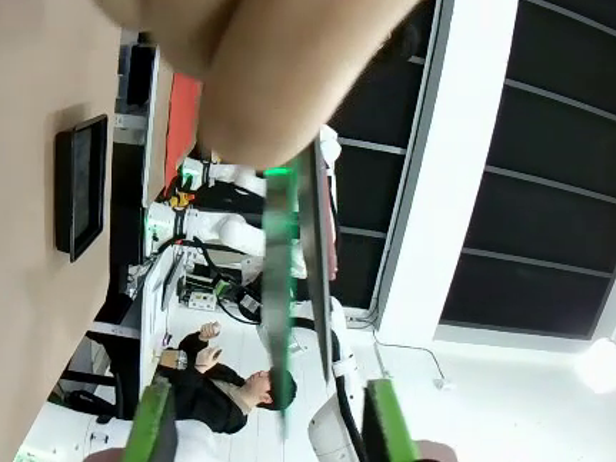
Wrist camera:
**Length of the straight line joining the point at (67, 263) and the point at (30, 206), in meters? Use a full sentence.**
Taking depth into account, the point at (67, 263) and the point at (30, 206) are 0.18 m apart.

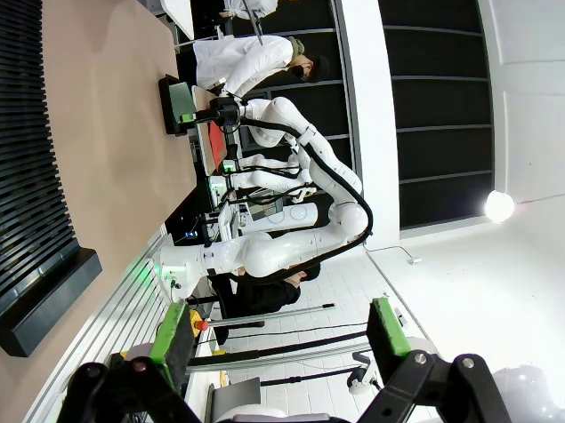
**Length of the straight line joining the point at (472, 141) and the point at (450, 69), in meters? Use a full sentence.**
Taking depth into account, the point at (472, 141) and the point at (450, 69) are 1.42 m apart.

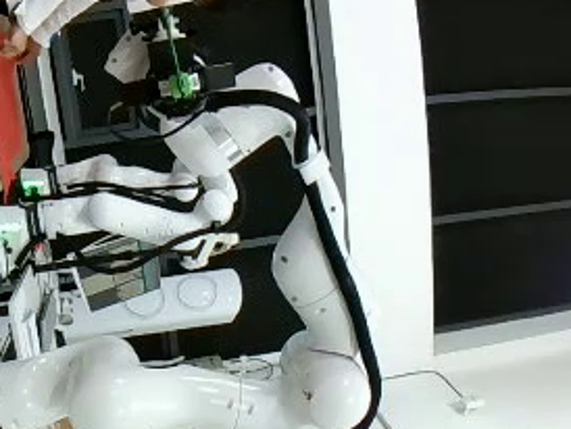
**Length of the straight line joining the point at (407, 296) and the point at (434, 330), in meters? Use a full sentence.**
Taking depth into account, the point at (407, 296) and the point at (434, 330) are 0.55 m apart.

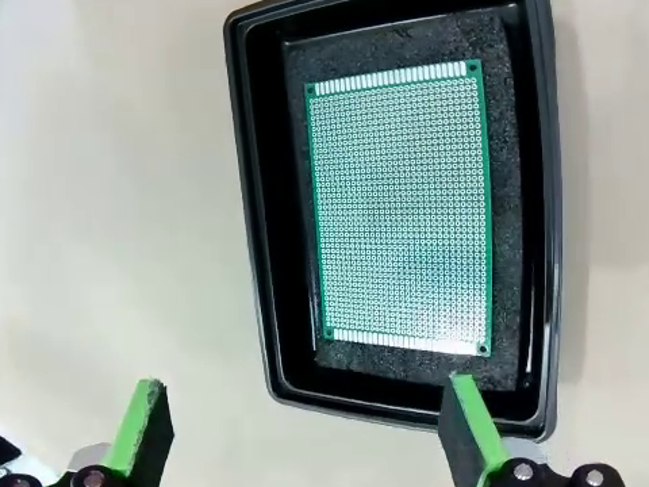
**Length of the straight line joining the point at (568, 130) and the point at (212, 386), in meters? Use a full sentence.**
Taking depth into account, the point at (568, 130) and the point at (212, 386) are 0.25 m apart.

